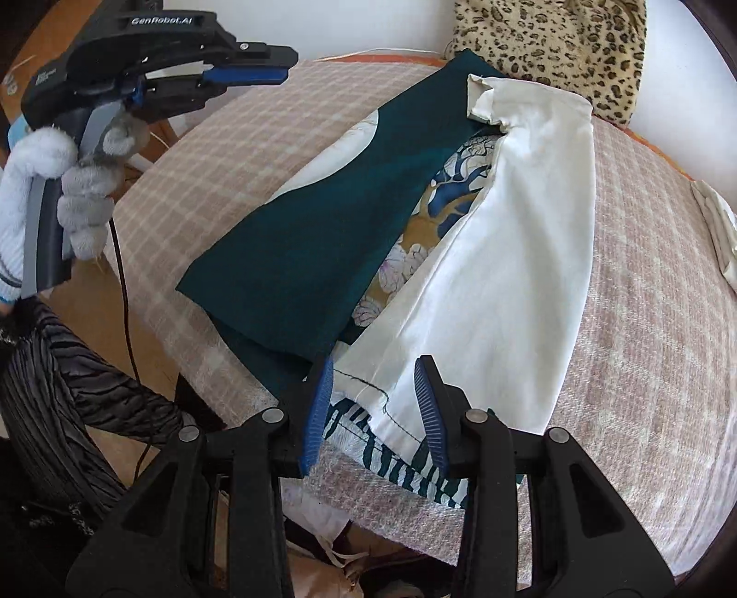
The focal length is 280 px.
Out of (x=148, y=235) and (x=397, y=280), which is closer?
(x=397, y=280)

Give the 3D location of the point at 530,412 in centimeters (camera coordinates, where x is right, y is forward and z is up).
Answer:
(8.7, 12.6, -6.6)

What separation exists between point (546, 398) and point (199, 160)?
1.429 ft

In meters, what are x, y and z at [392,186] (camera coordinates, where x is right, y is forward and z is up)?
(0.018, 0.217, 0.082)

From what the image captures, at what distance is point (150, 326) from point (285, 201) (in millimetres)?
157

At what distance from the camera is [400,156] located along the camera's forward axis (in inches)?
9.29

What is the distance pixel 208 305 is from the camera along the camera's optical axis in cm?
17.1

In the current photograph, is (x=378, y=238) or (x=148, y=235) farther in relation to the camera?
(x=148, y=235)

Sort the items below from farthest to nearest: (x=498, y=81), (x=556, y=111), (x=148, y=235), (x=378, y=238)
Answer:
(x=498, y=81) > (x=556, y=111) > (x=148, y=235) > (x=378, y=238)

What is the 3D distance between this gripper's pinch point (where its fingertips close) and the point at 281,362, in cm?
5.7

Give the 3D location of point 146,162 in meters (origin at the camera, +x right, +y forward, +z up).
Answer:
(-0.687, 0.605, 0.393)

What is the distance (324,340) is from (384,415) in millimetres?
53

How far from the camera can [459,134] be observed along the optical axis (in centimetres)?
24.5

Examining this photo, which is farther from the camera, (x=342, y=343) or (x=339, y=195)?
(x=339, y=195)

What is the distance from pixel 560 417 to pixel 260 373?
175mm

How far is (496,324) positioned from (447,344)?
0.032m

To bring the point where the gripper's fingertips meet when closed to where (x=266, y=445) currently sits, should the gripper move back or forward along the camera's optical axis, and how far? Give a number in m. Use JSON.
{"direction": "back", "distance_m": 0.064}

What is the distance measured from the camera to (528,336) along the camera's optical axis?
0.483 ft

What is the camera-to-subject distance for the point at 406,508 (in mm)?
115

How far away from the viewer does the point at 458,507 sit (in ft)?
0.361

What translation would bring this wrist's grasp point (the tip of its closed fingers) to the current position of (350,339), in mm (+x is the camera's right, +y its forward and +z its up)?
(-12, 28, 9)

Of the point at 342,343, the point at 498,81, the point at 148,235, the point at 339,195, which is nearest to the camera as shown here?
the point at 342,343

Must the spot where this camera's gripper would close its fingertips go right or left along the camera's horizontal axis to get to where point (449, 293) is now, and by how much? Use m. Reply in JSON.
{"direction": "right", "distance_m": 0.045}

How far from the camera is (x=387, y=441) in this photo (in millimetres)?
123

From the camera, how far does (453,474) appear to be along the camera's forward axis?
6.3 centimetres

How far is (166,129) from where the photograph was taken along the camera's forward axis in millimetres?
1125

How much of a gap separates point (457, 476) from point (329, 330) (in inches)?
4.27
